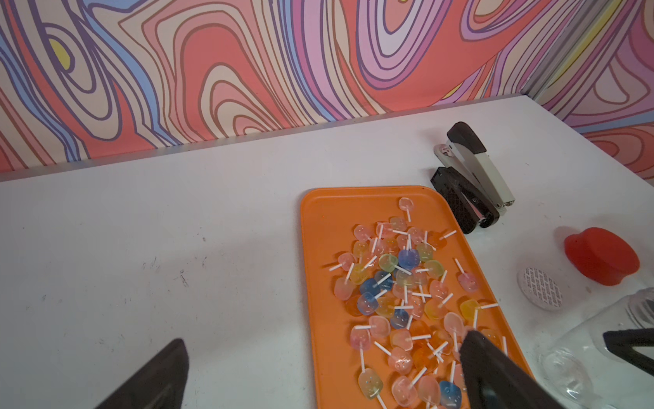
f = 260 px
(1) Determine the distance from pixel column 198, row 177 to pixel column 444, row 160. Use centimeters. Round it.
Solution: 41 cm.
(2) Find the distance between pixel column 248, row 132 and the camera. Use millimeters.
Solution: 477 mm.
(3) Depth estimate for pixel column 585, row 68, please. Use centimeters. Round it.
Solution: 62 cm.
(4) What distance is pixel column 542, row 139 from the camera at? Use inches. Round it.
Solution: 22 in.
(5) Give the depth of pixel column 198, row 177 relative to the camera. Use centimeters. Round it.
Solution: 38 cm.
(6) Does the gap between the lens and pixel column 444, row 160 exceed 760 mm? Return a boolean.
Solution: False
